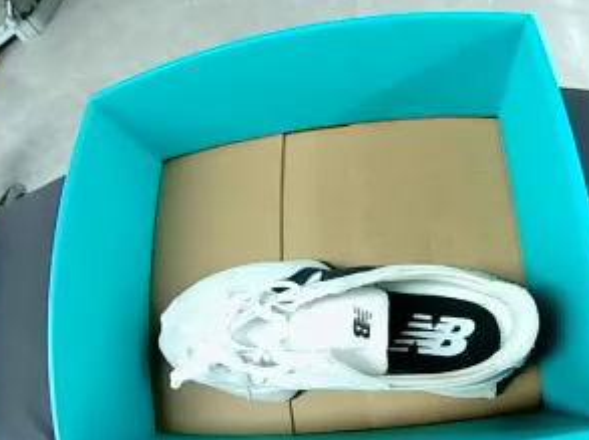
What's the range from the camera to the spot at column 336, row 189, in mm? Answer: 389 mm
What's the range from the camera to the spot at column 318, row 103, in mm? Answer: 382 mm
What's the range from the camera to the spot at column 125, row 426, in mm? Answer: 321 mm
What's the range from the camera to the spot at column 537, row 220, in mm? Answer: 279 mm
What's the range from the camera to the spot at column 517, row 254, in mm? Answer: 322 mm
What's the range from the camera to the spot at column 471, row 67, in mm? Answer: 318 mm
